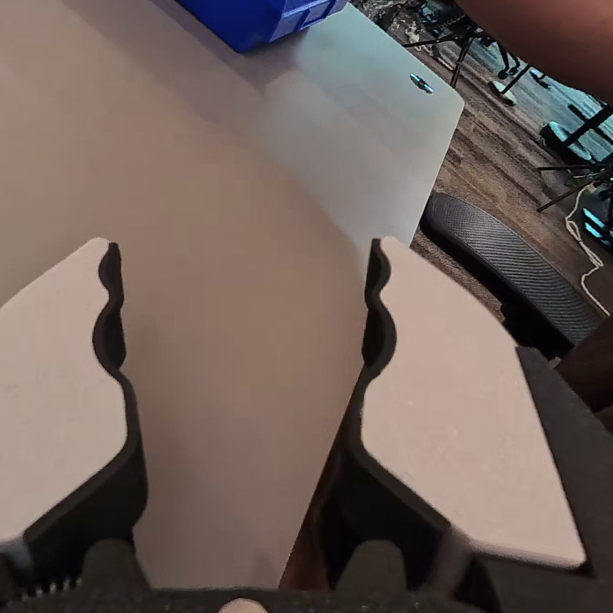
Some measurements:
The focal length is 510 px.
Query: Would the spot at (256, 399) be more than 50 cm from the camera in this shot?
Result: No
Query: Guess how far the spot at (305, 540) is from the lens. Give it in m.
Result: ~0.224 m
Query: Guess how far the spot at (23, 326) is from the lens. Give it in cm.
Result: ~8.9 cm
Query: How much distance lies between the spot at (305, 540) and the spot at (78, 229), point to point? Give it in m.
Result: ~0.174 m
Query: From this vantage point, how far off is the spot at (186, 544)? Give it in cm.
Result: ~18.7 cm
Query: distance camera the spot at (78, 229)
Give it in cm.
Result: ~23.3 cm
